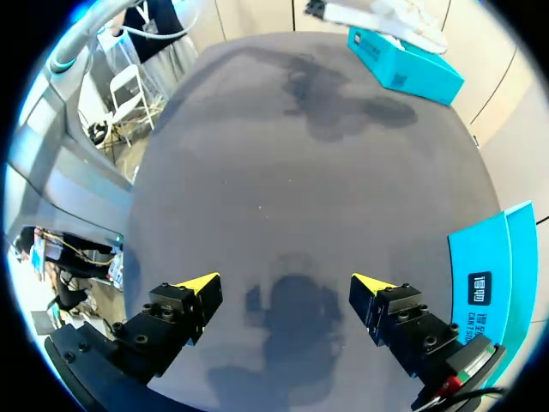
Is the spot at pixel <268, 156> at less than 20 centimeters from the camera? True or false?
False.
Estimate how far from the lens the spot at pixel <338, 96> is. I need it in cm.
34.6
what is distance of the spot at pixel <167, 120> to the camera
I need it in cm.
36.2
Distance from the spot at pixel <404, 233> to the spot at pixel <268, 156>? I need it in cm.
26.0
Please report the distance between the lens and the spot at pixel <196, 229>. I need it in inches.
10.4
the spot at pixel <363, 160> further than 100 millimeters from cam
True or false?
True.
